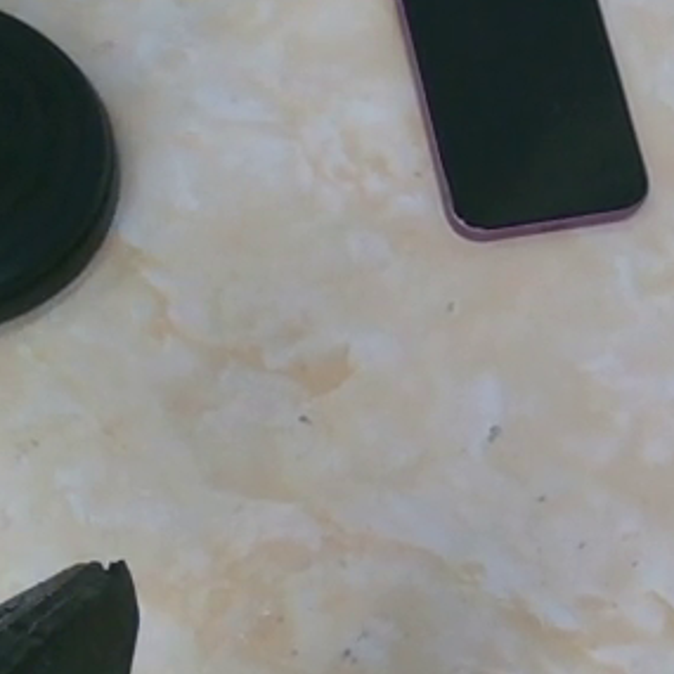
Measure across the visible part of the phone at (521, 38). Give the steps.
Actual size ≈ 7.1 cm
Edge pixels: (413, 66), (601, 19)
Size in pixels = √((601 - 413)² + (66 - 19)²) = 194 px
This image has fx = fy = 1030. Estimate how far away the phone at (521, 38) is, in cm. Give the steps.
Distance from the camera = focal length · actual size / size in pixels = 1030 · 7.1 / 194 = 37.7 cm
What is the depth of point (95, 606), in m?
0.133
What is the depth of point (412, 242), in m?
0.340
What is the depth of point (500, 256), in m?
0.343
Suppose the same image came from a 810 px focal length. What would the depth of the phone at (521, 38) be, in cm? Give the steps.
Distance from the camera = focal length · actual size / size in pixels = 810 · 7.1 / 194 = 29.6 cm
